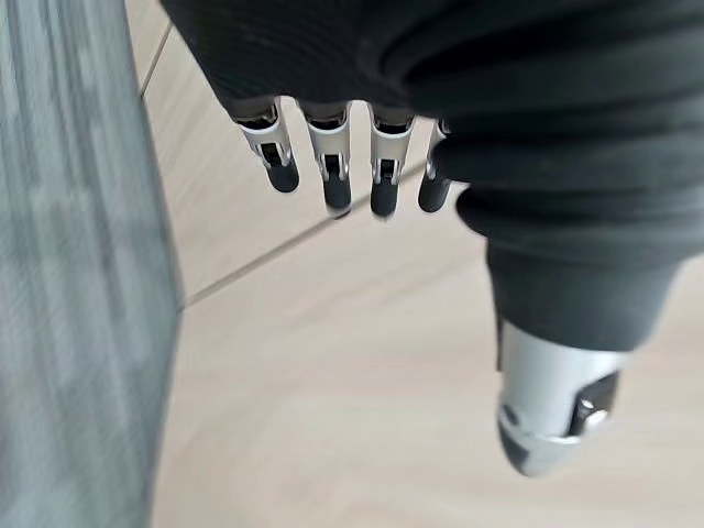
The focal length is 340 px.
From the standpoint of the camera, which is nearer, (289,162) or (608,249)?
(608,249)

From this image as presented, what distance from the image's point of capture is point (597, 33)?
38 mm

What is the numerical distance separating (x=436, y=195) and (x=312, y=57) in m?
0.100

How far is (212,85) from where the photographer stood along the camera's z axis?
0.279 ft

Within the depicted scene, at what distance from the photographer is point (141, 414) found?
675 millimetres

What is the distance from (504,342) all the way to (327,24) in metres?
0.068

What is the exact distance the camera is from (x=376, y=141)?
148mm

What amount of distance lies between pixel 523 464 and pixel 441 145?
0.077 meters

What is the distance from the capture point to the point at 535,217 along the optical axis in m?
0.054

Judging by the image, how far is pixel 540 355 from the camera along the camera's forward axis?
0.219 ft

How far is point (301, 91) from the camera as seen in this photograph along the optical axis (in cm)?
7.7

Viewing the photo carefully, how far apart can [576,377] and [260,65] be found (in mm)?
88

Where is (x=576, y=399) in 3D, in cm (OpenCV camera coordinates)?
(4.3, 2.3, 6.9)

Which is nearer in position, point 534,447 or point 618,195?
point 618,195

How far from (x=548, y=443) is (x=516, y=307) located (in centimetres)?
3.4

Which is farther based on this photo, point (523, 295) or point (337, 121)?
point (337, 121)

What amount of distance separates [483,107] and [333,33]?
2.9cm

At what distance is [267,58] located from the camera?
0.224ft

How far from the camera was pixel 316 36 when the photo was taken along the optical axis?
0.059 m

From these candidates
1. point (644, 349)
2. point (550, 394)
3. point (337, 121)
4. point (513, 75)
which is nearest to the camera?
point (513, 75)

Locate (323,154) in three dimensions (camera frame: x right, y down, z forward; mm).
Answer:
(-16, -57, 154)

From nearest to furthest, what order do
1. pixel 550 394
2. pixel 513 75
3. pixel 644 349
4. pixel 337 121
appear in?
pixel 513 75 → pixel 550 394 → pixel 337 121 → pixel 644 349

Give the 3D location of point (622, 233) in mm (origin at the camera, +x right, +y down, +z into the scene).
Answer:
(37, -7, 50)
